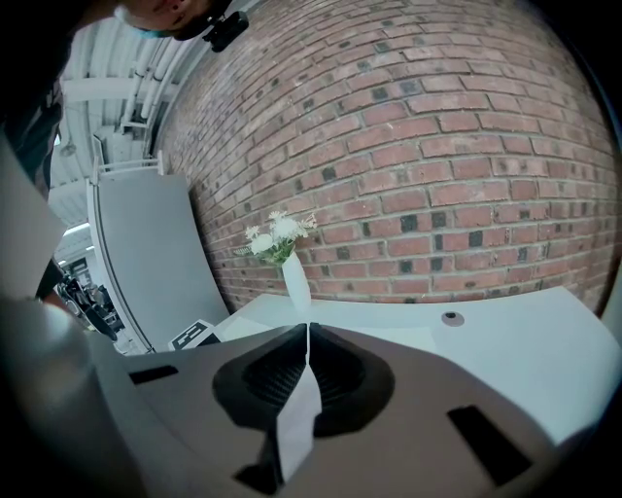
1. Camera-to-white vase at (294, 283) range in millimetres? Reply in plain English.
Around 467 mm.
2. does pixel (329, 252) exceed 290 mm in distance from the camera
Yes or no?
yes
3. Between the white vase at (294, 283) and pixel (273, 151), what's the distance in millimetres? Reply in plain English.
Around 452 mm.
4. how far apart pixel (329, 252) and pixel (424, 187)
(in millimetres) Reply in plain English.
Approximately 317 mm.
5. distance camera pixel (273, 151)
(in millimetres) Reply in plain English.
I'd say 436 mm.
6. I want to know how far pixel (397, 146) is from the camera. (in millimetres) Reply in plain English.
283 mm, roughly.
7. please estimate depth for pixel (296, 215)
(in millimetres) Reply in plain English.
474 mm, roughly.
